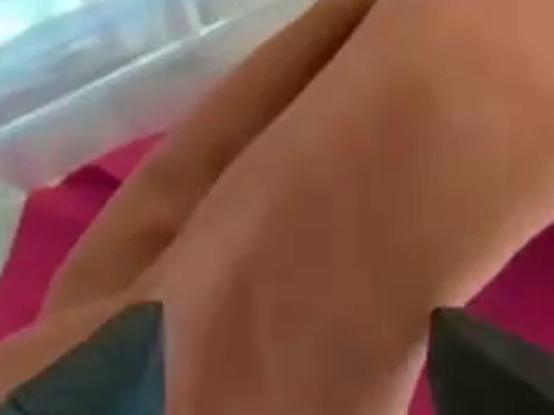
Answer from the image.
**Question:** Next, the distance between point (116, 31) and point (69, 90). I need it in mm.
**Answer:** Approximately 27 millimetres.

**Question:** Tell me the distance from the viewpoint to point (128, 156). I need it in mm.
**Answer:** Close to 252 millimetres.

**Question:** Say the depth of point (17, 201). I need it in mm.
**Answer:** Its depth is about 263 millimetres.

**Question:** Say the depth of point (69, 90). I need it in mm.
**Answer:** Point (69, 90) sits about 248 millimetres away.

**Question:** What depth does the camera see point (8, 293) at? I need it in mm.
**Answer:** It's roughly 249 millimetres from the lens.

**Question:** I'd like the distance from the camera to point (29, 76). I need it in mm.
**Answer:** Roughly 242 millimetres.

